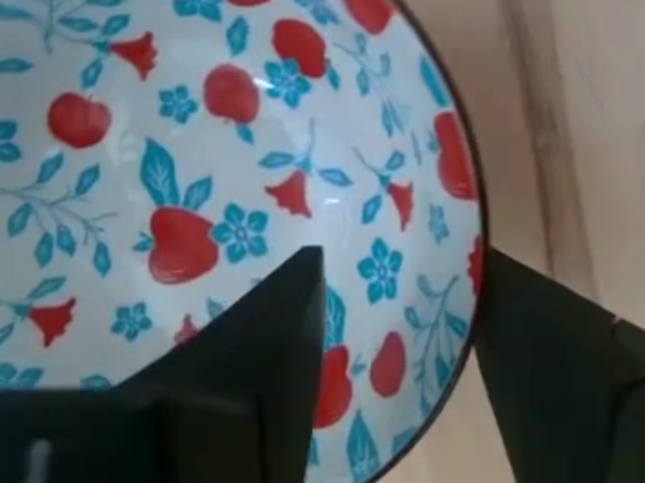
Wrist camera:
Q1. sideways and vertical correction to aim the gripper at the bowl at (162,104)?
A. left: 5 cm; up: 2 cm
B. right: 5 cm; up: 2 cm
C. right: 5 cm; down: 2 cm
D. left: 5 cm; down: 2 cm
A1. A.

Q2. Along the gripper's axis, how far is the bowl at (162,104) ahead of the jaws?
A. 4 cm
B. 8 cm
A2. A.

